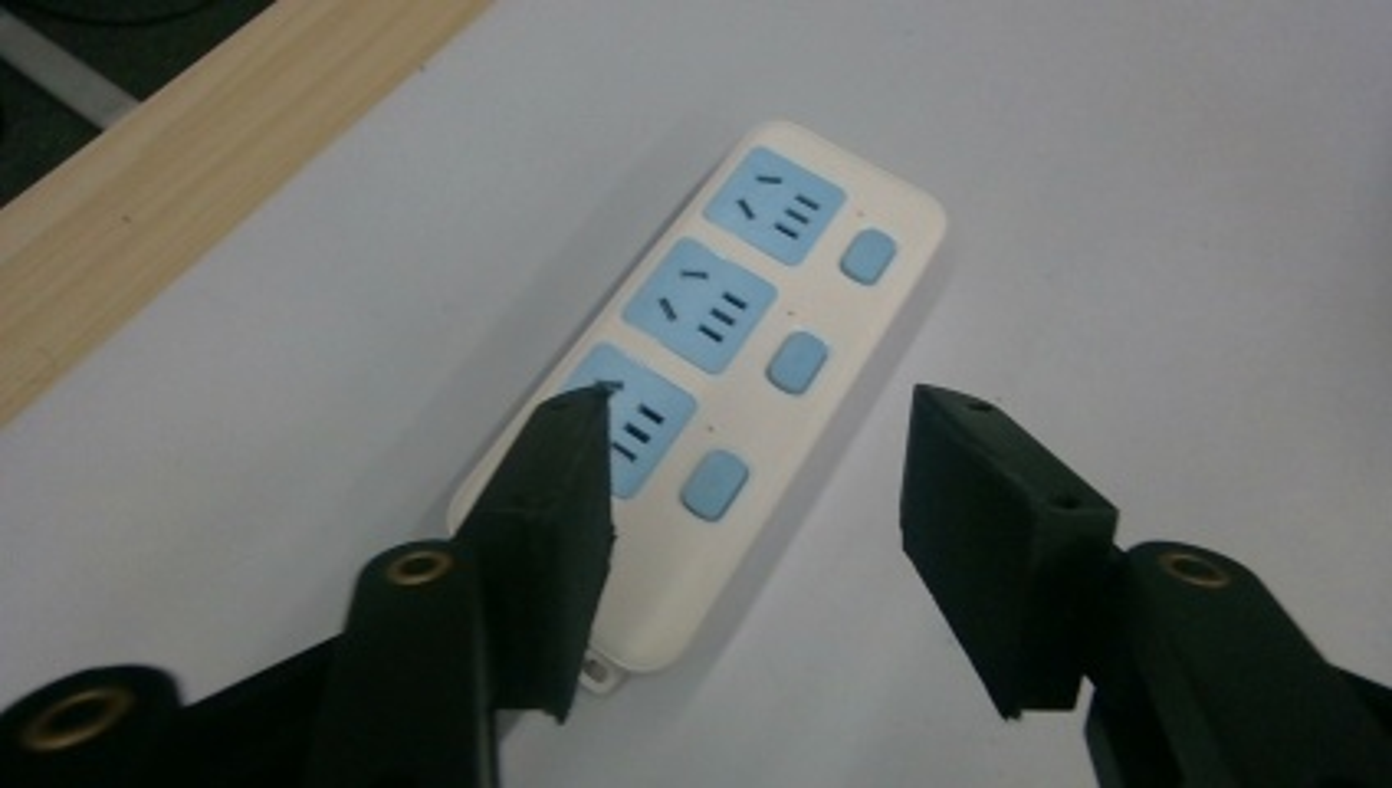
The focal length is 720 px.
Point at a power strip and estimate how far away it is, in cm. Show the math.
Pixel: (733, 339)
Edge pixels: (598, 320), (800, 471)
Size in the image = √((800 - 598)² + (471 - 320)²) = 252 px
Actual size ≈ 7.0 cm
Depth = focal length · actual size / size in the image = 720 · 7.0 / 252 = 20.0 cm
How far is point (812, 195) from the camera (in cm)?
21.9
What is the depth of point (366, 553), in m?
0.206
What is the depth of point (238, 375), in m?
0.225
